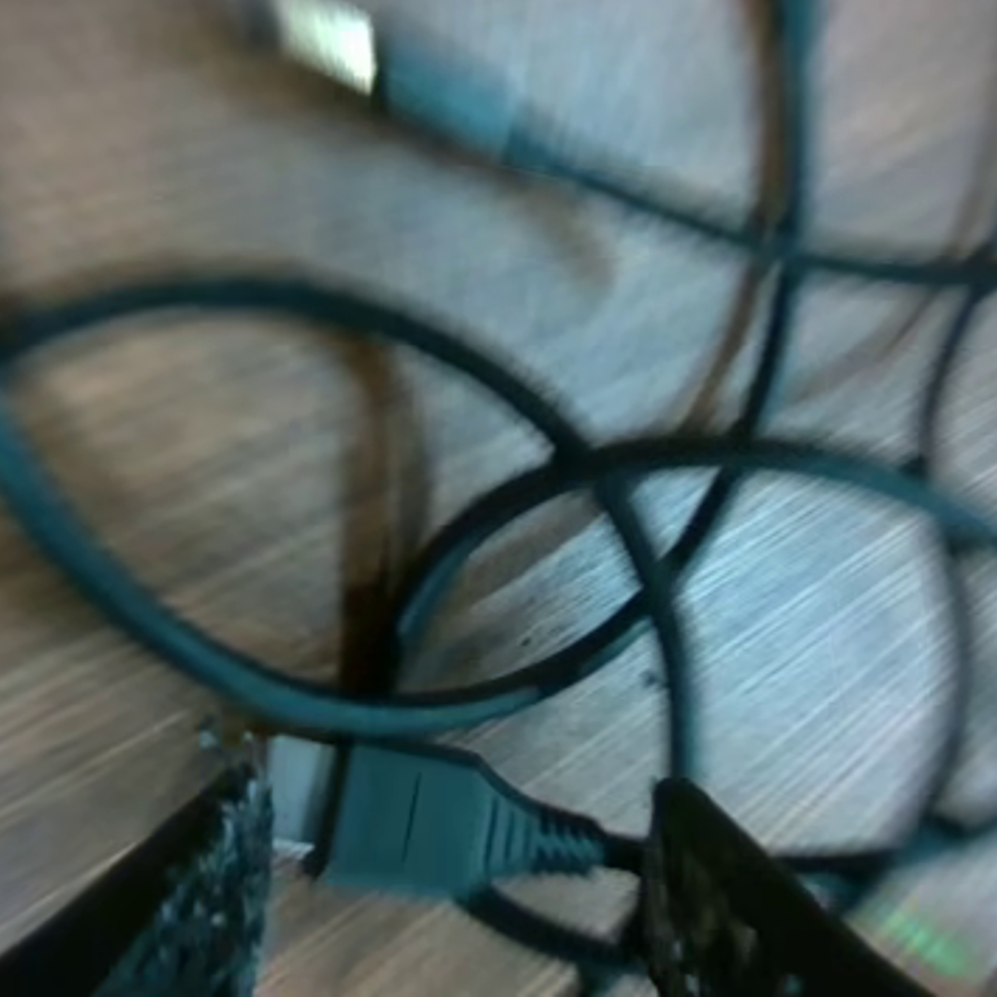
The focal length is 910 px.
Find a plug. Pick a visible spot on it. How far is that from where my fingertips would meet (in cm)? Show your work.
Where the fingertips would meet: pixel (461, 816), depth ≈ 9.5 cm
Plug: pixel (408, 815), depth ≈ 13.3 cm
Forward = object depth - fingertip depth = 13.3 - 9.5 = 3.8 cm
Right of the fingertips ≈ -0.8 cm
Down from the fingertips ≈ 1.3 cm
Total distance = √(forward² + right² + down²) = √(3.8² + (-0.8)² + 1.3²) = 4.1 cm
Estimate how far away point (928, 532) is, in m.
0.22
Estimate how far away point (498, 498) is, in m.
0.14
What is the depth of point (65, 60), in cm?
9.2
